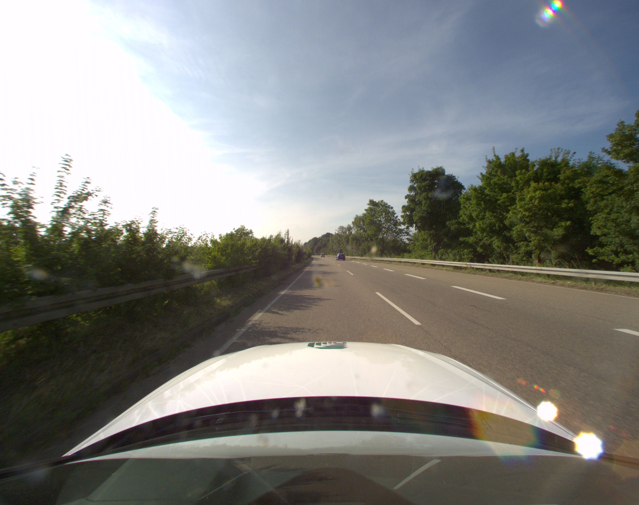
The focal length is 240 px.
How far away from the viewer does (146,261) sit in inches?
169

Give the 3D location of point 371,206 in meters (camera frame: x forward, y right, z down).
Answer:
(40.32, 7.93, -7.48)

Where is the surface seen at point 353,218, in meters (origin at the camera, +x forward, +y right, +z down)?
(64.21, 7.97, -8.51)

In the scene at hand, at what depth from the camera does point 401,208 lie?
2718cm

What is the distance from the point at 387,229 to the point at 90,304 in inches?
1483

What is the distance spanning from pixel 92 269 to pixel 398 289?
365 inches

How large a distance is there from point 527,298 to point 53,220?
1134 centimetres

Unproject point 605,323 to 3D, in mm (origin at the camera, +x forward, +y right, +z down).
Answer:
(5026, 5923, 1504)

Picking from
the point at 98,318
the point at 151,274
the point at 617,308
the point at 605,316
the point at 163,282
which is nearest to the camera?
the point at 98,318

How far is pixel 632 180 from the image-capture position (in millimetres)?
9255

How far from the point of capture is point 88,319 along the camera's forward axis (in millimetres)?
3556

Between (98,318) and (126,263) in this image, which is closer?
(98,318)

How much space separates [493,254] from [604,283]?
33.0 feet

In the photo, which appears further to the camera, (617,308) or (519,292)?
(519,292)

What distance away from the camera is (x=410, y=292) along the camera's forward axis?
29.9 feet

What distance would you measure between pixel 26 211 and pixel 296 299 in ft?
20.3

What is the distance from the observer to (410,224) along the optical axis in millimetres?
27481

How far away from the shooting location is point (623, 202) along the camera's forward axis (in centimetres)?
971

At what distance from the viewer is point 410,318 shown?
5.50 meters

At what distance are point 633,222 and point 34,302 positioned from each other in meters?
16.7

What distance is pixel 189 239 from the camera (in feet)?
20.2

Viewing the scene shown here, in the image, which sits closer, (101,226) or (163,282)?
(101,226)

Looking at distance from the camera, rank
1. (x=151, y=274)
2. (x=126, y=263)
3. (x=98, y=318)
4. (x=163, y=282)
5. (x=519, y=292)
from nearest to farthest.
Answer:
(x=98, y=318) < (x=126, y=263) < (x=151, y=274) < (x=163, y=282) < (x=519, y=292)
